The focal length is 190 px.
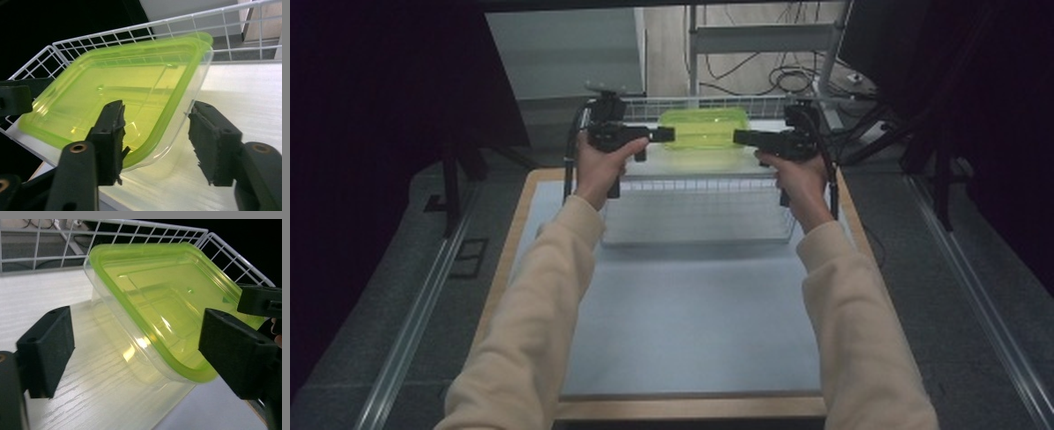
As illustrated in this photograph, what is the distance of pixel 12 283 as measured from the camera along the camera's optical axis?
0.36 m

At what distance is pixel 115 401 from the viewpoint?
32.4cm

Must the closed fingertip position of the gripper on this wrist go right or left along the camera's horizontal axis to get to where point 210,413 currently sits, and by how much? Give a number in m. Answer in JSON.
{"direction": "right", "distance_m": 0.155}

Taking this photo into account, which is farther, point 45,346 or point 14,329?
point 14,329

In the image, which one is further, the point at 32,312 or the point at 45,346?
the point at 32,312

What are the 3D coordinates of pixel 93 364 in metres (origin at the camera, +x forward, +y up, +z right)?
(0.344, -0.073, -0.087)

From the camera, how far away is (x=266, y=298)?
0.18m

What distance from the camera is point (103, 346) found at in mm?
380

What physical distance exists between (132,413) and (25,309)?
0.27 m

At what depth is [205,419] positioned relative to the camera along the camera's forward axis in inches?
16.06

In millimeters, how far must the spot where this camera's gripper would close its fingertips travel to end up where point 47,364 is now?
51

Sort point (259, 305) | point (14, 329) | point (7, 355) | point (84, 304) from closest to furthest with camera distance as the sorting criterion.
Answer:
1. point (7, 355)
2. point (259, 305)
3. point (14, 329)
4. point (84, 304)

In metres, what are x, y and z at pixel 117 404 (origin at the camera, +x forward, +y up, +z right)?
(0.322, -0.137, -0.040)

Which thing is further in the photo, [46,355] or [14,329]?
[14,329]

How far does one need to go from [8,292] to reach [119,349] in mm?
242

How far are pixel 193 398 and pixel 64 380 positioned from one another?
275mm

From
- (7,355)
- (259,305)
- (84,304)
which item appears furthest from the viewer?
(84,304)

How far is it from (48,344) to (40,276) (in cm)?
39.5

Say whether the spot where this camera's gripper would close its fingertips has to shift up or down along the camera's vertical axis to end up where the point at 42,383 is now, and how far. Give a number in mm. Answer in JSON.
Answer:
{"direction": "down", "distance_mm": 29}

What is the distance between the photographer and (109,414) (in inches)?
12.08

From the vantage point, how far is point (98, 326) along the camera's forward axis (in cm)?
40.2

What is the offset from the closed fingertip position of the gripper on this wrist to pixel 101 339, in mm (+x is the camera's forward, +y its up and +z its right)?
(278, -36, -76)

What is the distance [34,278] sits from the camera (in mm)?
395

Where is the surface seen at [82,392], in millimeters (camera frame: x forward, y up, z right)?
(304, -112, -96)

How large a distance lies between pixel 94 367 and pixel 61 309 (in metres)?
0.26

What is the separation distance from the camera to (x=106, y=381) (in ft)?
1.10

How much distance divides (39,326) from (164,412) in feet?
1.12
